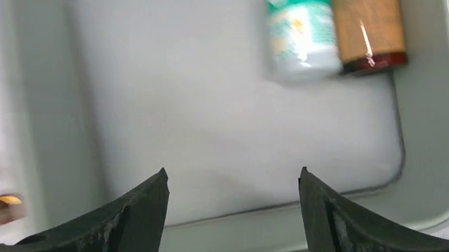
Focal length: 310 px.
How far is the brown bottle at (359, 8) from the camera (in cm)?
20.4
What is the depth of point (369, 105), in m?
0.237
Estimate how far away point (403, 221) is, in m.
0.178
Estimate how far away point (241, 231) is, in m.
0.207
